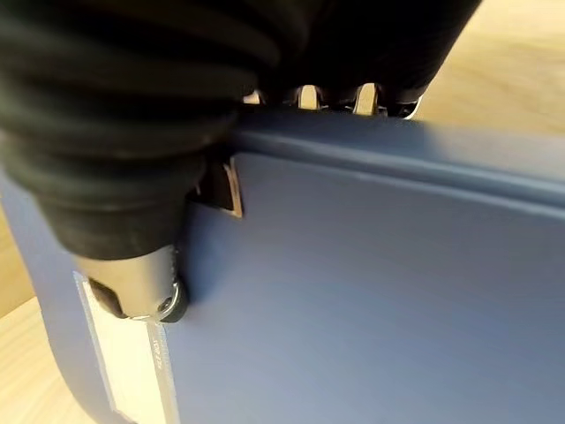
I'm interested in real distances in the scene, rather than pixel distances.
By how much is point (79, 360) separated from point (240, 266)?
0.508ft

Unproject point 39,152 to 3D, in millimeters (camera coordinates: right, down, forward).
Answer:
(-49, -15, 60)

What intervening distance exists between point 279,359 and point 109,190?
7.9 centimetres

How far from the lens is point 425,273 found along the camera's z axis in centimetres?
6.8

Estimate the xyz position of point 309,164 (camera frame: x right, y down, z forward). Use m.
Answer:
(0.010, -0.015, 0.070)

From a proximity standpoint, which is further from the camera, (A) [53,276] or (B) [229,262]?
(A) [53,276]

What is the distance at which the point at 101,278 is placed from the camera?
0.083m

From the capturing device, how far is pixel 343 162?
6.6cm

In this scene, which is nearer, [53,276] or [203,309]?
[203,309]

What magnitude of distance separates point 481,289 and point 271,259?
2.09 inches

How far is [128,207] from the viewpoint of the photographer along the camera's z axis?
0.068m

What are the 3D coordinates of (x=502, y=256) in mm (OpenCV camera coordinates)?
(51, 7, 61)

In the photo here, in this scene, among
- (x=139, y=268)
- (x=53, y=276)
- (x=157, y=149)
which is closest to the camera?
(x=157, y=149)

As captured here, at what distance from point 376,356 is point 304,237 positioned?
4.2 cm

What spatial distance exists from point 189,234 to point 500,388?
0.320ft

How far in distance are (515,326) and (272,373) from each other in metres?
0.078

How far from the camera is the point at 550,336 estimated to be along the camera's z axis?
0.199ft

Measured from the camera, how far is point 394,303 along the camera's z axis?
74 mm

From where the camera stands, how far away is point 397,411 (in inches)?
3.48

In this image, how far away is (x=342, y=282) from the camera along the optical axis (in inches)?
3.09

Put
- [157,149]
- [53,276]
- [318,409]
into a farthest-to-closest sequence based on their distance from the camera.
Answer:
[53,276]
[318,409]
[157,149]

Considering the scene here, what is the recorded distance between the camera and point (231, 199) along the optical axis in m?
0.083

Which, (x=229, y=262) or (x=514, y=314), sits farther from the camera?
(x=229, y=262)
